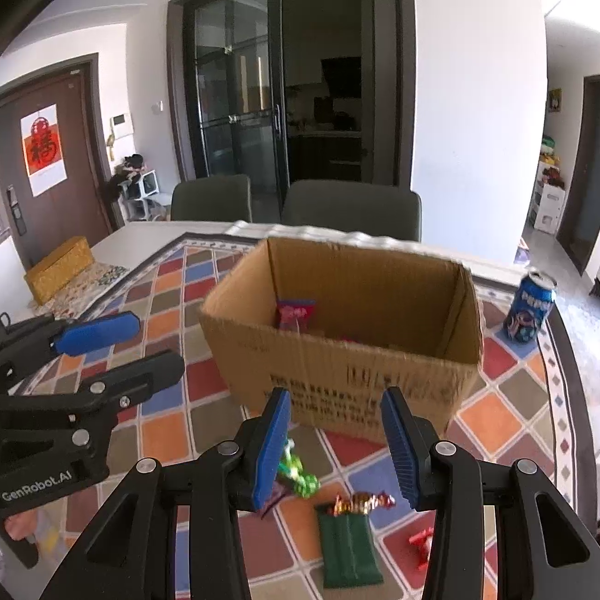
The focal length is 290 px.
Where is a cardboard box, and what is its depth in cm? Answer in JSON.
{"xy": [410, 309], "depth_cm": 32.5}
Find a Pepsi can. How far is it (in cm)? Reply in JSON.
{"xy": [535, 297], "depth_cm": 32.6}
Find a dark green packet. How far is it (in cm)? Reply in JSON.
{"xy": [348, 553], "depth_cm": 18.7}
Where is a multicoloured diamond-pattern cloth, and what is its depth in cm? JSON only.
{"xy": [515, 415], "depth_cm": 29.1}
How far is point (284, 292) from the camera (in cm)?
36.8
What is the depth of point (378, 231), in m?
0.675
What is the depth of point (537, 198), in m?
2.572
